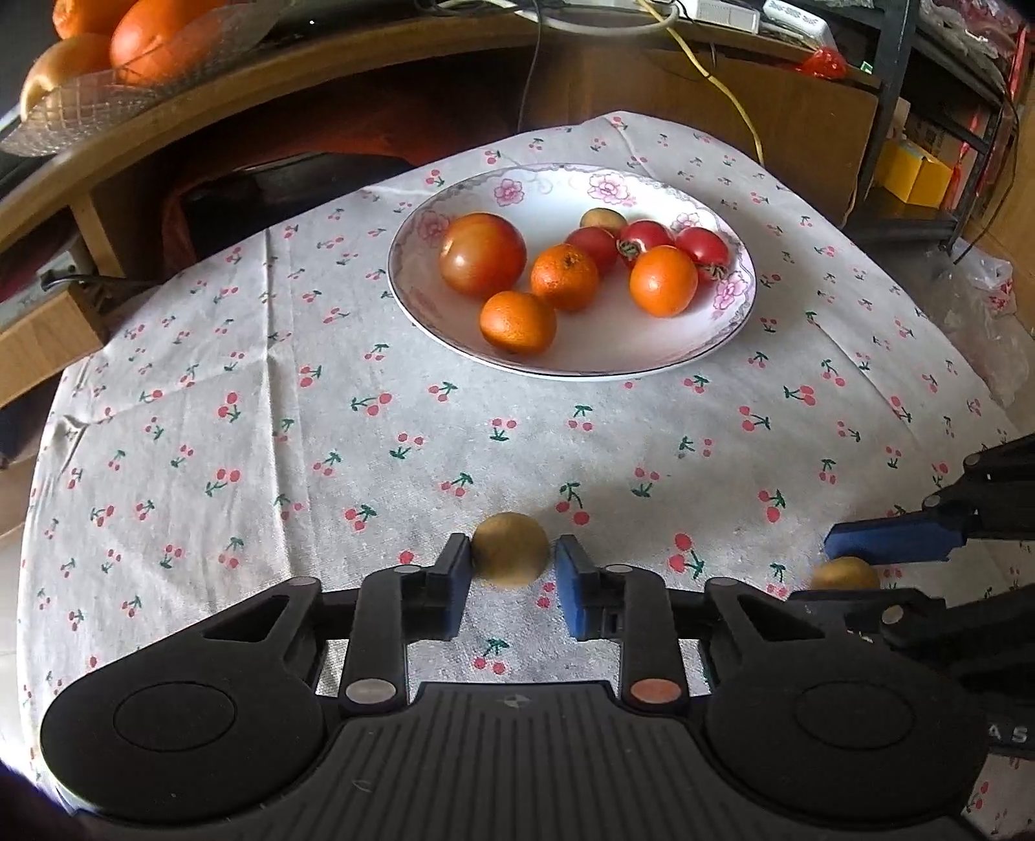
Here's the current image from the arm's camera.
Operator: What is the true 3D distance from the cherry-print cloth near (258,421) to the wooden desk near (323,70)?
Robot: It comes to 229 millimeters.
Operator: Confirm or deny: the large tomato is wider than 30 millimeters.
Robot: yes
